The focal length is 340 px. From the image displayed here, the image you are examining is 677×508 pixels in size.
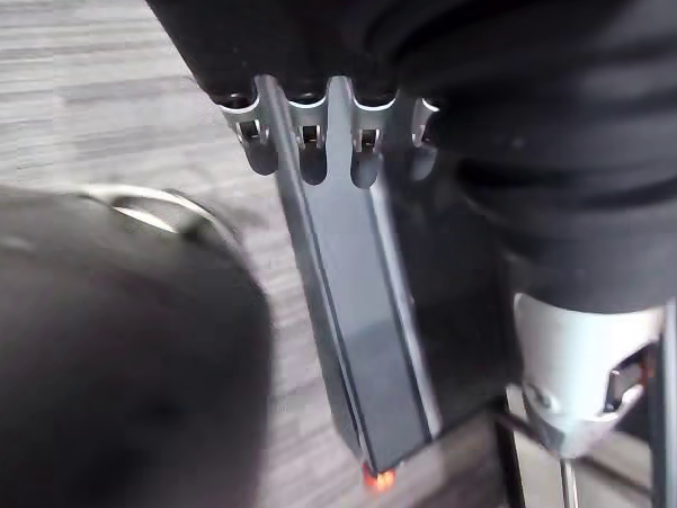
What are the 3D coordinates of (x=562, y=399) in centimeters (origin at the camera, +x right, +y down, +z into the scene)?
(6.5, 4.2, 9.6)

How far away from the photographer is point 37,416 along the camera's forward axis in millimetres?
107

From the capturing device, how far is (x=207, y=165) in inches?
22.21

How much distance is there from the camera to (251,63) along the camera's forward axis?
3.33 inches

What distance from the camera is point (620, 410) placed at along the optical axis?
0.094 metres

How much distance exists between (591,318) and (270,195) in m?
0.563

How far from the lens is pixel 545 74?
47 millimetres

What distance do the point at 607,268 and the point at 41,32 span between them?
2.328 ft

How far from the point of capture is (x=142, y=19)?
1.751 feet

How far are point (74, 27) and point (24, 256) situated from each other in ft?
1.707

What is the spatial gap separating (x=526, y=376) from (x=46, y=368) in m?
0.160

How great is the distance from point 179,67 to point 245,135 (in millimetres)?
522

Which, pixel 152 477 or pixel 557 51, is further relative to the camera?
pixel 152 477

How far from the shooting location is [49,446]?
102 mm

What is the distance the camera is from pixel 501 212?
70mm

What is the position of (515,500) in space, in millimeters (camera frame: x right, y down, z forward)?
(425, 592, 796)

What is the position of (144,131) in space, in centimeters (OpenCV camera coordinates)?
(-29.1, -18.5, 53.6)

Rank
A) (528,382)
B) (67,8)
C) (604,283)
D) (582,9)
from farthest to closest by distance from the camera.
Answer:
(67,8) > (528,382) > (604,283) > (582,9)

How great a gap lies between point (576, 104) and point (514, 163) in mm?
14

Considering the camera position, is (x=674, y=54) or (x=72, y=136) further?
(x=72, y=136)

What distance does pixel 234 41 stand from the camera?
0.249 ft

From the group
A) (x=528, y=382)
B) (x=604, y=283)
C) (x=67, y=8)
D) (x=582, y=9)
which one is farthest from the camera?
(x=67, y=8)
